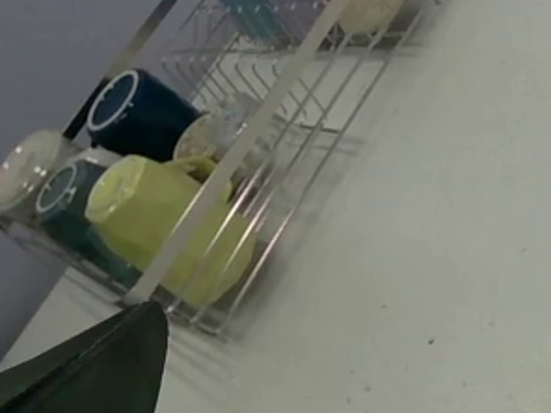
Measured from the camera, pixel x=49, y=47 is 84.5 cm away.
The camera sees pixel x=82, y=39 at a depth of 86.3 cm.
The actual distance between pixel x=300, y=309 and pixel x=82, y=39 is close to 46.9 cm.
